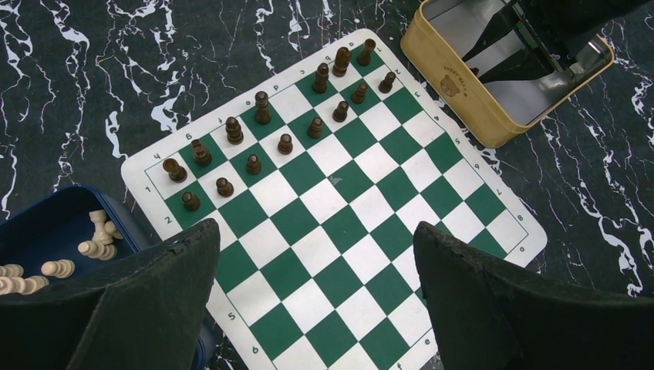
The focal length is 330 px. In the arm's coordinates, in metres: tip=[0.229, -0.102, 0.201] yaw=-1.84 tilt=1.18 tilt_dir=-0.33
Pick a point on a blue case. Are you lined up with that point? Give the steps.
Blue case: pixel (46, 223)
Where the gripper would land if lowered straight down: (290, 261)
Gap right in the image ≈ -0.215 m
Gap up in the image ≈ 0.026 m
Image right, in the arm's axes = (cos(yaw), sin(yaw)) = (cos(-1.84), sin(-1.84)) = (-0.266, -0.964)
Image up, in the arm's axes = (-sin(yaw), cos(yaw)) = (0.964, -0.266)
Move = gap right × image right + gap up × image up = -0.215 × (-0.266, -0.964) + 0.026 × (0.964, -0.266) = (0.082, 0.200) m
New position = tip + move = (0.229, -0.102) + (0.082, 0.200) = (0.311, 0.098) m
Length of the move = √(0.082² + 0.200²) = 0.216 m
Lined up (within 0.02 m)? 0.216 ≥ 0.02, so no
